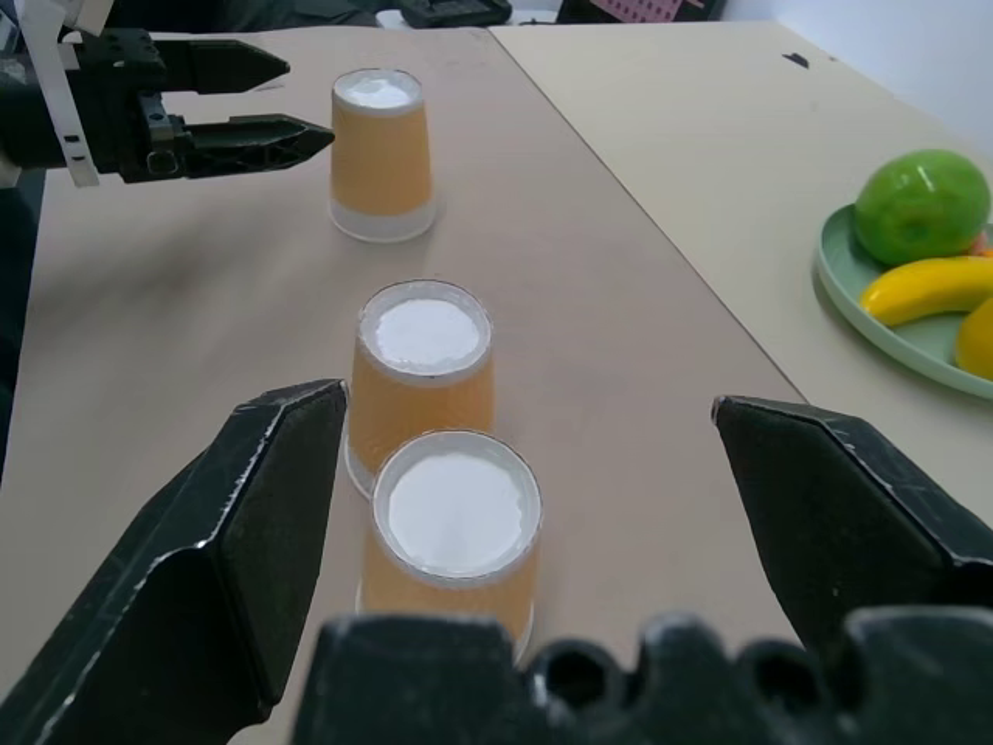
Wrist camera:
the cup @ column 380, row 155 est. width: 6.0 cm
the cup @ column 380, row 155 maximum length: 10.2 cm
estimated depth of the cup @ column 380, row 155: 36.5 cm
